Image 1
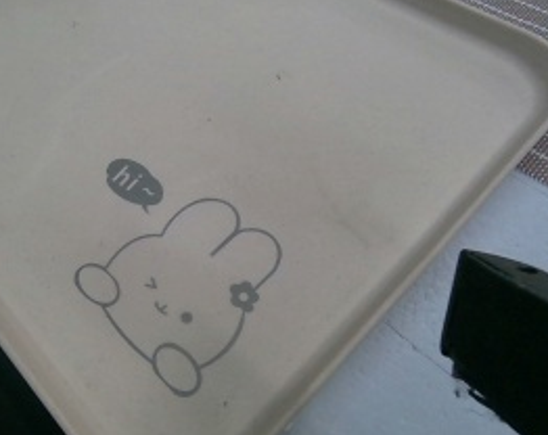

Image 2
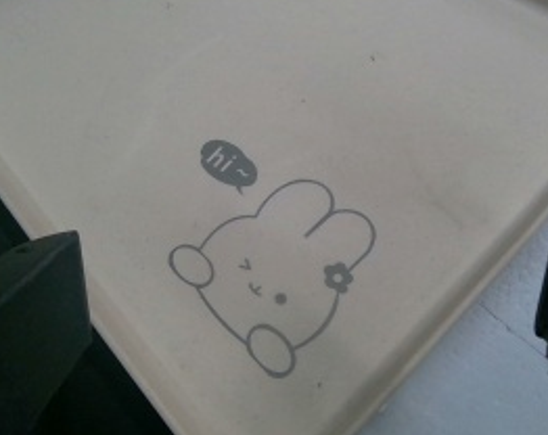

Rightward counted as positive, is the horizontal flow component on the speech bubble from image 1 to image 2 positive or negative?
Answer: positive
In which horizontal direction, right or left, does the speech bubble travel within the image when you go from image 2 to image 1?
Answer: left
